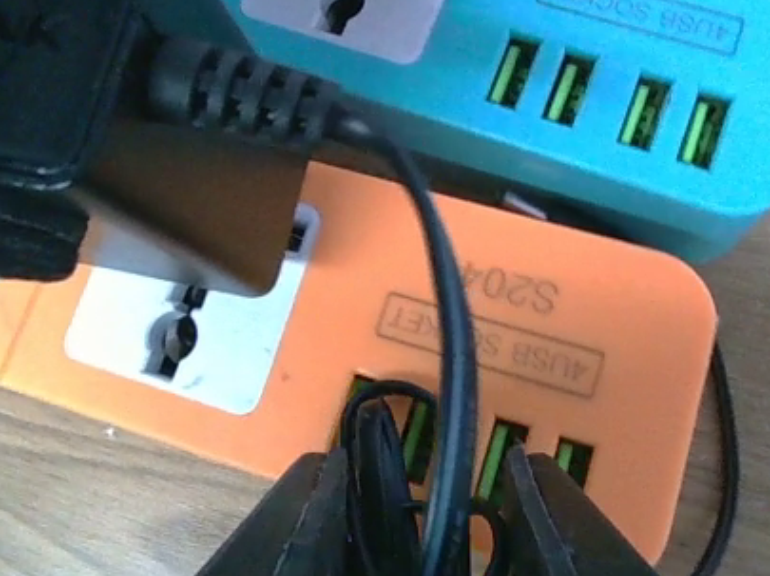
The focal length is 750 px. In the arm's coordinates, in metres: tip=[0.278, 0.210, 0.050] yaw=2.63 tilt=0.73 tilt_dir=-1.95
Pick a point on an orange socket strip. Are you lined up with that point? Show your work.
Orange socket strip: at (597, 327)
Where the gripper would land if it went straight down: (428, 496)
Gap right in the picture ≈ 0.024 m
Gap up in the picture ≈ 0.023 m
Picture right, in the arm's axes = (cos(yaw), sin(yaw)) = (cos(2.63), sin(2.63)) = (-0.872, 0.490)
Picture up, in the arm's axes = (-sin(yaw), cos(yaw)) = (-0.490, -0.872)
Move = gap right * picture right + gap up * picture up = 0.024 * (-0.872, 0.490) + 0.023 * (-0.490, -0.872) = (-0.032, -0.008) m
Target = tip + move = (0.278, 0.210) + (-0.032, -0.008) = (0.246, 0.202) m
Length of the move = sqrt((-0.032)^2 + (-0.008)^2) = 0.033 m
Lined up (within 0.02 m)? 0.033 >= 0.02, so no
